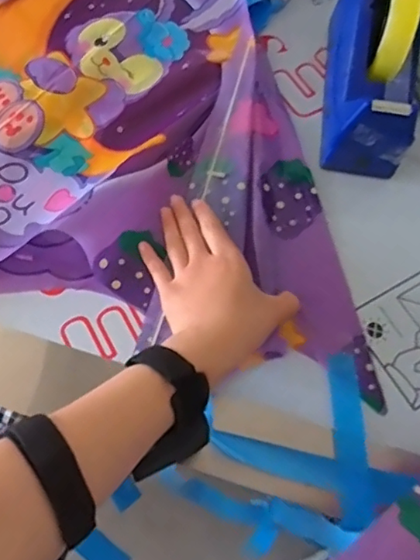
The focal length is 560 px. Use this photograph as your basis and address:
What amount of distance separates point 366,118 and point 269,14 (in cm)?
21.5

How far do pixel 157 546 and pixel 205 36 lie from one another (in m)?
0.690

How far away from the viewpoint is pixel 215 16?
23.97 inches

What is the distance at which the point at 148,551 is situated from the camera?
83.6 centimetres

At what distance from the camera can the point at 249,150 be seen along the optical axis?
546 millimetres

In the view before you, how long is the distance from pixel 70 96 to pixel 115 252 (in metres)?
0.185

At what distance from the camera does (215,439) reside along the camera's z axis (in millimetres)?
476

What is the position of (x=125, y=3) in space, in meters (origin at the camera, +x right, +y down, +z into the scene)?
(-0.096, -0.318, 0.610)

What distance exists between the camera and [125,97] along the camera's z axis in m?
0.567

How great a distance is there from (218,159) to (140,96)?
0.377ft

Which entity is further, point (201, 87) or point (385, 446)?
point (201, 87)

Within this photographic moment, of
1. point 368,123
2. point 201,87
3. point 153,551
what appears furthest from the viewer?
point 153,551

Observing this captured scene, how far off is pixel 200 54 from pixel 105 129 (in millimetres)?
138

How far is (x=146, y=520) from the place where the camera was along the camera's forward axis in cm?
84.4

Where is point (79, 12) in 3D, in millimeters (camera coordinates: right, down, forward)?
(-147, -304, 597)

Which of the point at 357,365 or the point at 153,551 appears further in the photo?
the point at 153,551

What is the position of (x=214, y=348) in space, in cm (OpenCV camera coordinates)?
(0.2, 4.8, 41.5)

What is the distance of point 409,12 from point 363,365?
30.9 cm

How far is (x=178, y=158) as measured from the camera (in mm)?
541

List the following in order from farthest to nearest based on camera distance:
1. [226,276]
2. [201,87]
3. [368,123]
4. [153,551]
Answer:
[153,551]
[201,87]
[368,123]
[226,276]

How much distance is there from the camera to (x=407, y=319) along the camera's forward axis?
1.697 ft

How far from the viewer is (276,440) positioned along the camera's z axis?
470mm

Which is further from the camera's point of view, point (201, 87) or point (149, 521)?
point (149, 521)
